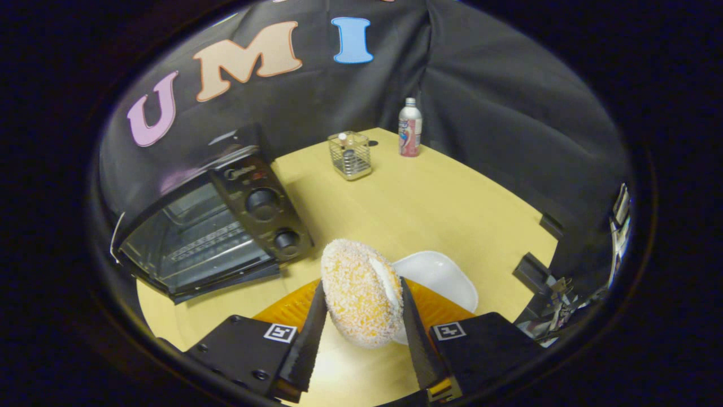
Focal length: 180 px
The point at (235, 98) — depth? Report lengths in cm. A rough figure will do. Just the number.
37
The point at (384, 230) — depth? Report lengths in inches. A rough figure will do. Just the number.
13
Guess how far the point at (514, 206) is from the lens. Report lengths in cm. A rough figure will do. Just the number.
35
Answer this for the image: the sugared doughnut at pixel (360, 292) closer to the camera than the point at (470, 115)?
Yes
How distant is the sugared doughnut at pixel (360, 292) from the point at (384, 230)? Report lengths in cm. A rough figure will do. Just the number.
22
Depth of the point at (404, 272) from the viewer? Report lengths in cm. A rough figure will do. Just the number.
25
